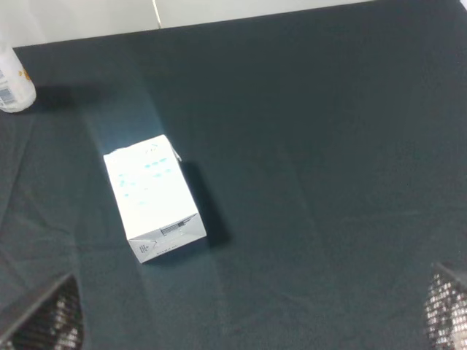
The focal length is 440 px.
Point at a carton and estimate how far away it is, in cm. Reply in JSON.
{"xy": [153, 198], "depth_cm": 38.1}
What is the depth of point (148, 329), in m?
0.37
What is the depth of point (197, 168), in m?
0.47
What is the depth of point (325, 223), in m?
0.42
